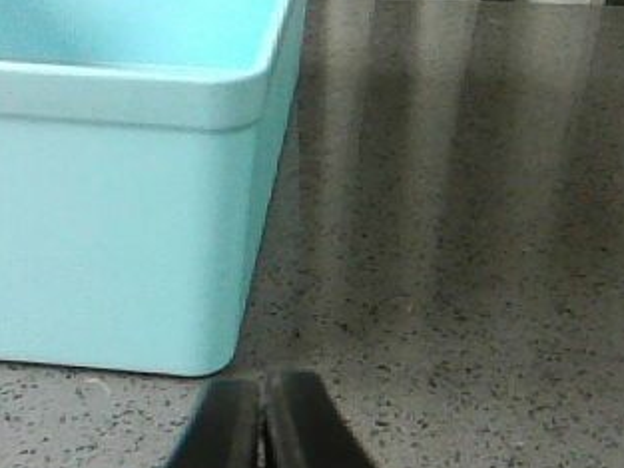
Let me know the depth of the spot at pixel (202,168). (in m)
0.269 meters
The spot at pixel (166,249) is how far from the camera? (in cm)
28.1 centimeters
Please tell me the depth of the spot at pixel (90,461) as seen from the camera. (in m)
0.273 meters
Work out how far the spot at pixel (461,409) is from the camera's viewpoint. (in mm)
305 millimeters
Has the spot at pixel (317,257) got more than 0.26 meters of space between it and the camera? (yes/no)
yes
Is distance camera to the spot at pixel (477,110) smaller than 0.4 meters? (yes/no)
no
